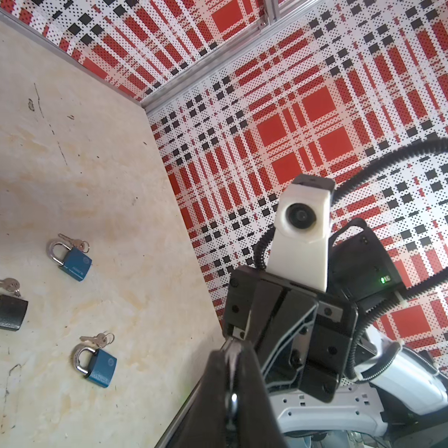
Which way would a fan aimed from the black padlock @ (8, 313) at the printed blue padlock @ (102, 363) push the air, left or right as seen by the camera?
right

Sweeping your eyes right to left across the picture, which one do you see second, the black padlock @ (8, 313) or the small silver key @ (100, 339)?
the black padlock

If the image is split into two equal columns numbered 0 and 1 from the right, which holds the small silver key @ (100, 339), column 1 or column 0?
column 1

